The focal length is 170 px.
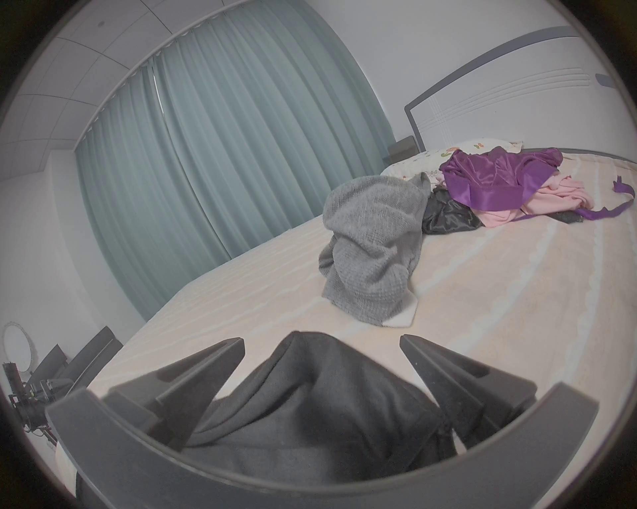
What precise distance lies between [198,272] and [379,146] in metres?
1.944

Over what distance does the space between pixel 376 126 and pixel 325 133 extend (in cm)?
45.9

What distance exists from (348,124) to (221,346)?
1.574 metres

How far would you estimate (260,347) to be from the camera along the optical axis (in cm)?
18.9

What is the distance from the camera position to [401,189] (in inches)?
9.32

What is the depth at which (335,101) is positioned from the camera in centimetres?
108.5

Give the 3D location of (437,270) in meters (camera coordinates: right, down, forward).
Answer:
(0.140, 0.018, 0.176)

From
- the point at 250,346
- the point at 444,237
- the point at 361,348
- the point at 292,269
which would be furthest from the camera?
the point at 292,269

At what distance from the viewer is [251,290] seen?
38.5 centimetres

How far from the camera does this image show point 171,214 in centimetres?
118.6

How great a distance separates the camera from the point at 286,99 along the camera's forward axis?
102.4 centimetres

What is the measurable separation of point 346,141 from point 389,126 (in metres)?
0.419

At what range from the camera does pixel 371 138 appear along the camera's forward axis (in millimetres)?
1235

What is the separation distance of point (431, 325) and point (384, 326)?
4.2cm

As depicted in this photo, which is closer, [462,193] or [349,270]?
[349,270]

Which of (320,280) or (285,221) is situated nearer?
(320,280)

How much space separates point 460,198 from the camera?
0.217 m

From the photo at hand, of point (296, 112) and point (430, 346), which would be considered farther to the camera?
point (296, 112)

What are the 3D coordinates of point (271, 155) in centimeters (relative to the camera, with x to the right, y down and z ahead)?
(-34.6, -74.4, 115.5)

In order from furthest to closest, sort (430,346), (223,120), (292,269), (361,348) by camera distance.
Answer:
(223,120) > (292,269) > (361,348) > (430,346)

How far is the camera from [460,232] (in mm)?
213

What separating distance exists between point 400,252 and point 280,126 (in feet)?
4.503

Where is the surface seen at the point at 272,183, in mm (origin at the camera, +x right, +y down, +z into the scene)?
(-342, -541, 1221)
